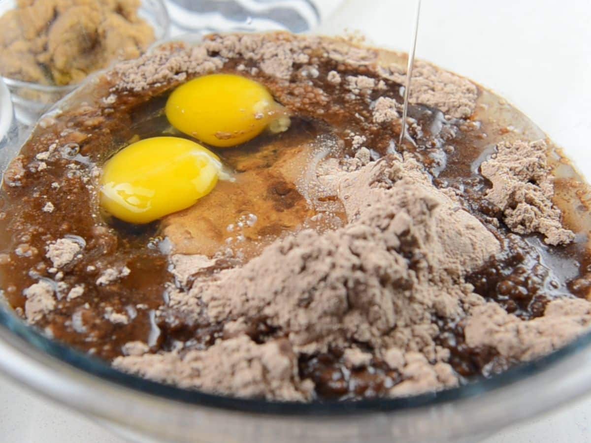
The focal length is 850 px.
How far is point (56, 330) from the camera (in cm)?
23.0
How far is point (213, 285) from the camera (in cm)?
23.4
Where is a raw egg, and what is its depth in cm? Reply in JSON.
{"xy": [224, 109], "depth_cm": 30.3}
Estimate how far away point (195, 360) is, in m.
0.213
